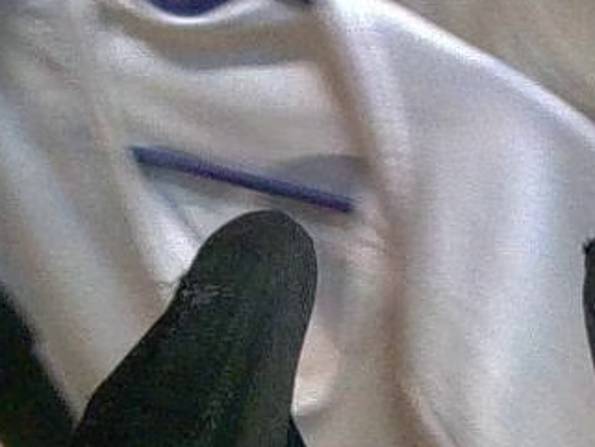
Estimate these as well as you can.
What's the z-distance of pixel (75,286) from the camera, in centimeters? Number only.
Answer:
28.6
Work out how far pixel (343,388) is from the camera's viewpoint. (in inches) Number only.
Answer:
11.1
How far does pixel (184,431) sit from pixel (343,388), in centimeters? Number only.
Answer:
22.4
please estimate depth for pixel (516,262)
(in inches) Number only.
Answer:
9.2
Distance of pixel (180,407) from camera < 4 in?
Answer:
yes
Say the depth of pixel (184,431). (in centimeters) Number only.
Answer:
6.4
